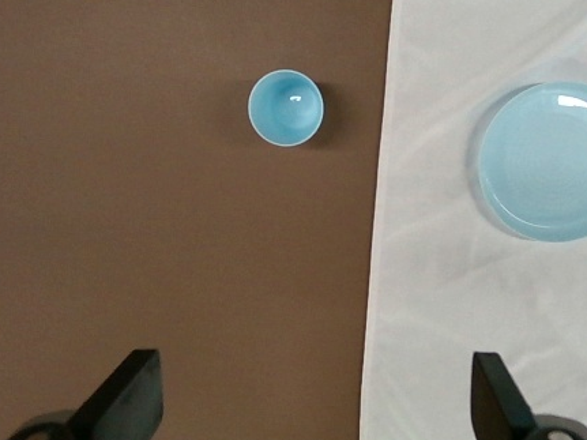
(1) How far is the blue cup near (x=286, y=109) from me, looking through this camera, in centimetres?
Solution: The depth is 60.8 cm.
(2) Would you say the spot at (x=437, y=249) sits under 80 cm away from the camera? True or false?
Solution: true
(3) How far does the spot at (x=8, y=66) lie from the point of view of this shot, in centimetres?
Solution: It's roughly 64.3 cm from the lens.
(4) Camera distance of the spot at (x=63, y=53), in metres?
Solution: 0.631 m.
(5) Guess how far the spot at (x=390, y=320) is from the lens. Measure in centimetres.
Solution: About 65.3 cm.
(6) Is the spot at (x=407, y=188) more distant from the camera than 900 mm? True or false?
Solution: false
